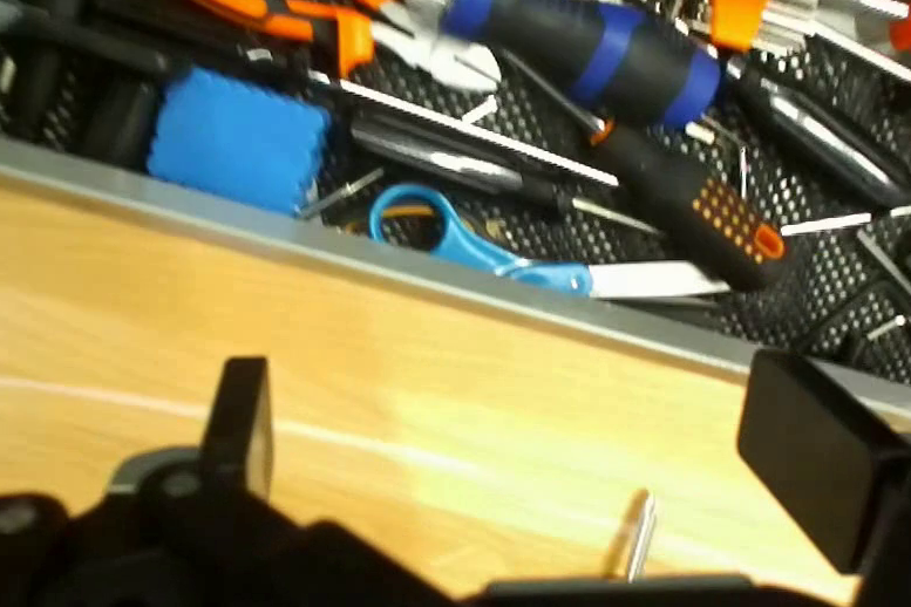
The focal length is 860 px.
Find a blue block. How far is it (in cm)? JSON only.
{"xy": [239, 137], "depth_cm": 36.3}
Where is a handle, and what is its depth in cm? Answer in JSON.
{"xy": [604, 49], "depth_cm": 36.6}
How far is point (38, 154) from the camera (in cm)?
34.4
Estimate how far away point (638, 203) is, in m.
0.41
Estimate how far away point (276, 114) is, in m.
0.36
